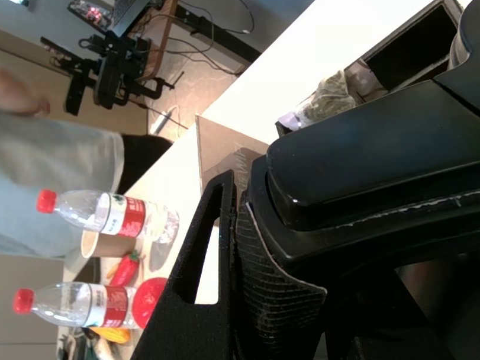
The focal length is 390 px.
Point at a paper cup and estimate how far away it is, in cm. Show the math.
Pixel: (101, 245)
Opposite edges: (80, 243), (132, 250)
Size in the image = sqrt((132 - 80)^2 + (250 - 243)^2) = 52 px
Actual size: about 9.9 cm
Depth = focal length * actual size / size in the image = 390 * 9.9 / 52 = 74.2 cm
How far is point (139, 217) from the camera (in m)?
0.60
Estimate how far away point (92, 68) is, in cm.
147.2
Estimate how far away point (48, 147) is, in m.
0.87
